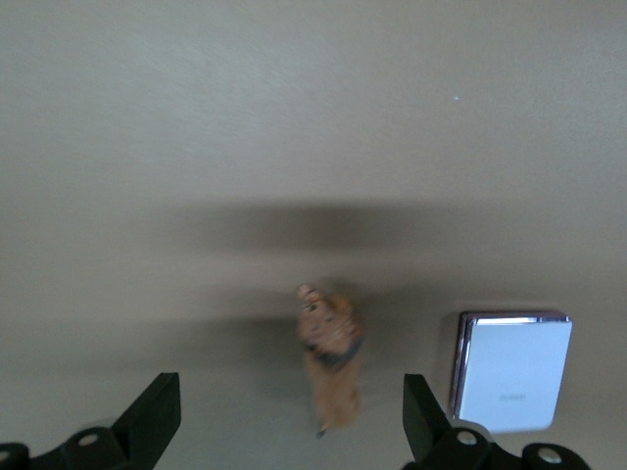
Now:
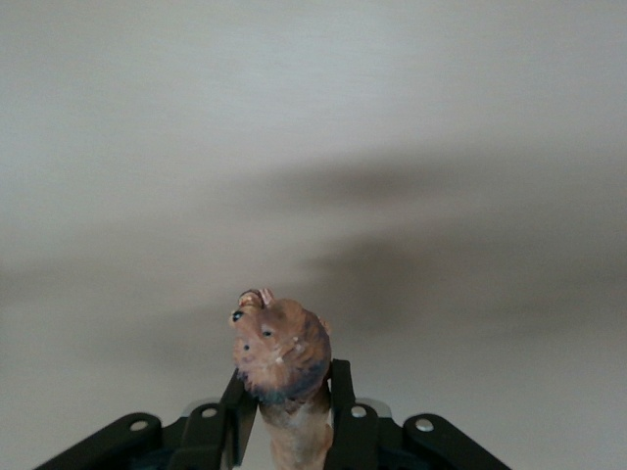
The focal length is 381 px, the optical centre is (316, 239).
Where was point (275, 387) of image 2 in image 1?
moved
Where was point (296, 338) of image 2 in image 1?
moved
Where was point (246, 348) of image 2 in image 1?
moved
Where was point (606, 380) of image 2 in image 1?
[381, 403]
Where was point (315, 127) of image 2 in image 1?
[75, 70]
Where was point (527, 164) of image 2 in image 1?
[309, 158]
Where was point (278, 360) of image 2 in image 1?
moved
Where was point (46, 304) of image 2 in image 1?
out of view
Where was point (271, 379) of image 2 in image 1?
moved
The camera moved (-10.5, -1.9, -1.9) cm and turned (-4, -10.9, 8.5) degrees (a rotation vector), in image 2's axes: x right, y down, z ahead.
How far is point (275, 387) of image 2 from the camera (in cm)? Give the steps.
Match in image 1: it moved, so can't triangulate
Depth by eye: about 12.3 cm
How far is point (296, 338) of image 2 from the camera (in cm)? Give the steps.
Match in image 1: it moved, so can't triangulate
Depth by eye: about 12.8 cm
